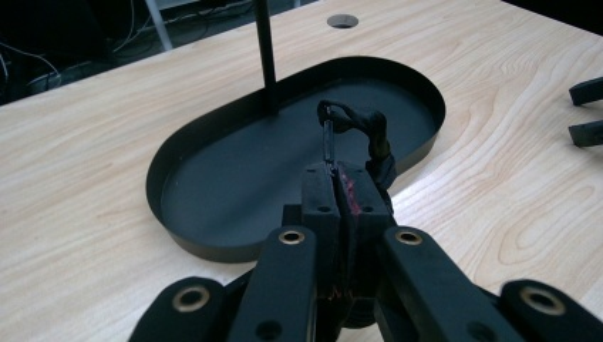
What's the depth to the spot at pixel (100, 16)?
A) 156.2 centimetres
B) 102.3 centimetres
A) 156.2 centimetres
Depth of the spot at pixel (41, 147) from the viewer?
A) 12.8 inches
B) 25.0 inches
A) 12.8 inches
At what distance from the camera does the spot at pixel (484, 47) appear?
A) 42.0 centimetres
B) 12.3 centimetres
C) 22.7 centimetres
A) 42.0 centimetres
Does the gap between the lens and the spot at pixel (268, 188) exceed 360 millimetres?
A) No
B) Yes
A) No
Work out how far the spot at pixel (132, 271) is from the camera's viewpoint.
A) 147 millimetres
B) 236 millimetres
B) 236 millimetres
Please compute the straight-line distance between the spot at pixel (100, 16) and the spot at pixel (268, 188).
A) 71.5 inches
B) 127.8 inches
A) 71.5 inches
